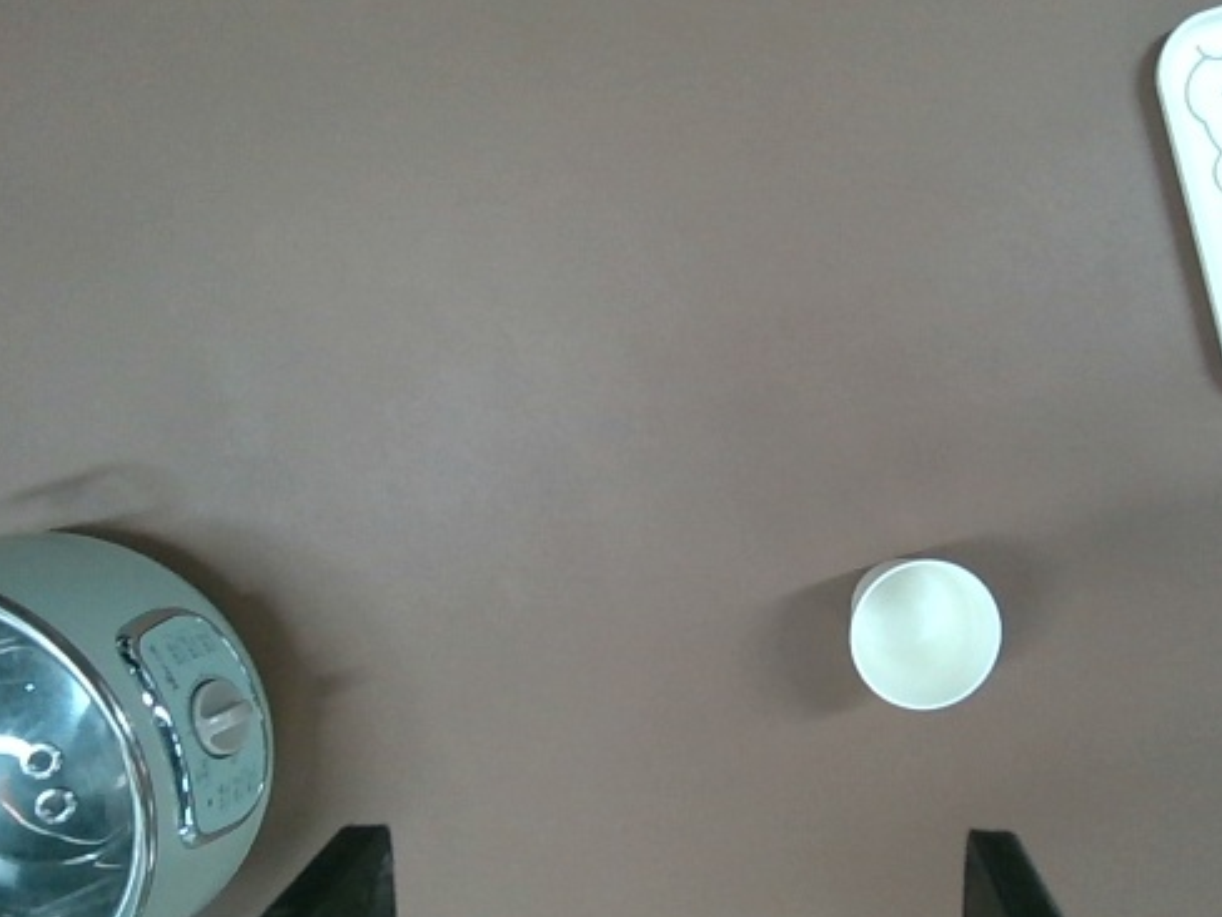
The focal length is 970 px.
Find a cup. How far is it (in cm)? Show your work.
Pixel: (927, 627)
Opposite edges: (925, 559), (925, 710)
Span in the image = 710 - 559 = 151 px
Real span ≈ 7.8 cm
Depth = focal length * real span / span in the image = 970 * 7.8 / 151 = 50.1 cm
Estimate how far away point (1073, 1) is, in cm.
54.5
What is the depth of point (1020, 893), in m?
0.129
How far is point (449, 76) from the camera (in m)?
0.550
